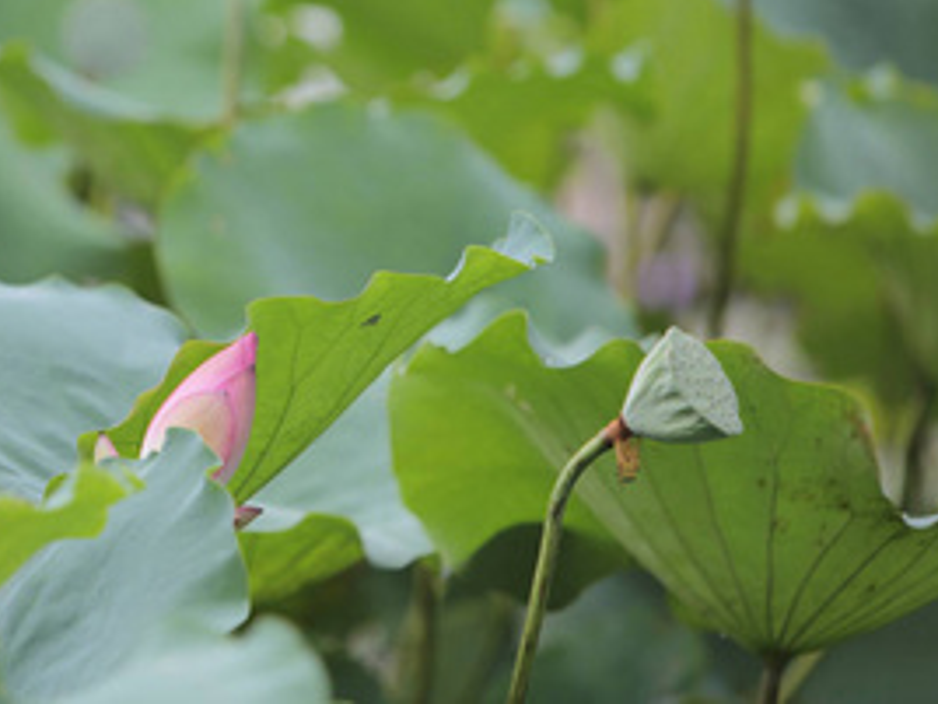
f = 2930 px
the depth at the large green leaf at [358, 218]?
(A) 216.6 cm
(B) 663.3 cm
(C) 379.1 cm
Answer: (A) 216.6 cm
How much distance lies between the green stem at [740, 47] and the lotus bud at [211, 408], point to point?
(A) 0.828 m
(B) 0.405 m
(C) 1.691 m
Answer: (A) 0.828 m
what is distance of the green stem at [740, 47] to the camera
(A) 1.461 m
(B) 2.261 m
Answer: (B) 2.261 m
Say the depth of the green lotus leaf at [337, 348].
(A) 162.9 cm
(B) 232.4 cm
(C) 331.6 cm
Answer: (A) 162.9 cm
